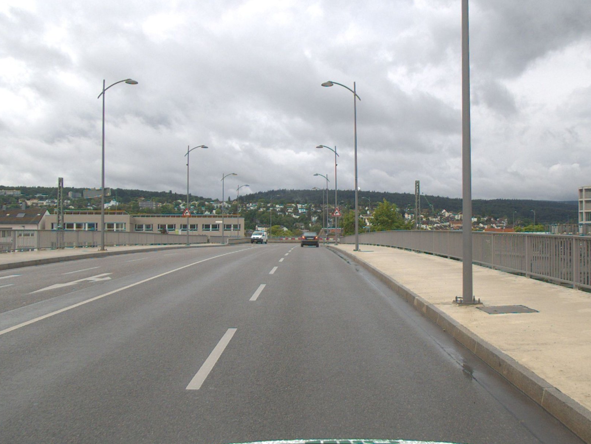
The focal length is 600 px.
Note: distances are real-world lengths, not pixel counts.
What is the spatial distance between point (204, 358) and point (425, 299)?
5.28 meters

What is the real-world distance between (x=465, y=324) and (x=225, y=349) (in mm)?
3415

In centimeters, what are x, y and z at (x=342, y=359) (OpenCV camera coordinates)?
(56, 154, 703)

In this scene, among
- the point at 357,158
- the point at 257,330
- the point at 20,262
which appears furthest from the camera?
the point at 357,158

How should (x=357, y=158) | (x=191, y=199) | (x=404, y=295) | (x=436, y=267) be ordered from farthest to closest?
1. (x=191, y=199)
2. (x=357, y=158)
3. (x=436, y=267)
4. (x=404, y=295)

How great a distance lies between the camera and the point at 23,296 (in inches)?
494

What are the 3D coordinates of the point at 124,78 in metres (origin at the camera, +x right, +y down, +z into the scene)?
(-9.05, -7.21, 31.96)

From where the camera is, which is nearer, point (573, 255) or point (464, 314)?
point (464, 314)

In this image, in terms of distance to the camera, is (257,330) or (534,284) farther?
(534,284)

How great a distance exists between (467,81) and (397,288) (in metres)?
5.33

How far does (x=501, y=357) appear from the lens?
660 centimetres

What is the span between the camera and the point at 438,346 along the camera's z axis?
787 centimetres

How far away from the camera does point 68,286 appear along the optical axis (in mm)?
14043

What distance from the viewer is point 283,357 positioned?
721 centimetres

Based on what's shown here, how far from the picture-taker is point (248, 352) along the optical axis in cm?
736

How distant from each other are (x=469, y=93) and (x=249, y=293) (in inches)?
243

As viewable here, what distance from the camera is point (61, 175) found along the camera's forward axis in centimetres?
7081

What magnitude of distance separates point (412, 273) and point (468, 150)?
6.65m

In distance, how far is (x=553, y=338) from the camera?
7276mm

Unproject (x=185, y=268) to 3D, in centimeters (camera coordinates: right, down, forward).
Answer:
(-339, 138, 1866)

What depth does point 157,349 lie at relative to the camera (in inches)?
291

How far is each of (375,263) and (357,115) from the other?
554 inches
